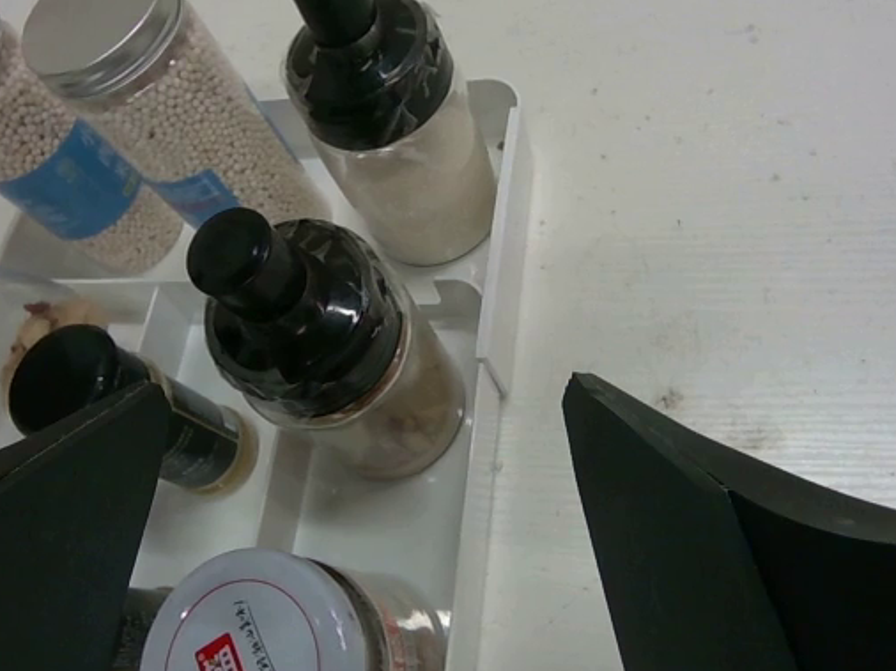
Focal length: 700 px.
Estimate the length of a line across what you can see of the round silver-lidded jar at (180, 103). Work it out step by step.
Real size ≈ 5.1 cm
Opposite edges: (121, 147), (231, 67)
Apparent size = √((231 − 121)² + (147 − 67)²) = 136 px
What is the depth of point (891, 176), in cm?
27.8
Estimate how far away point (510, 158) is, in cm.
28.7
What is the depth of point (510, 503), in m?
0.268
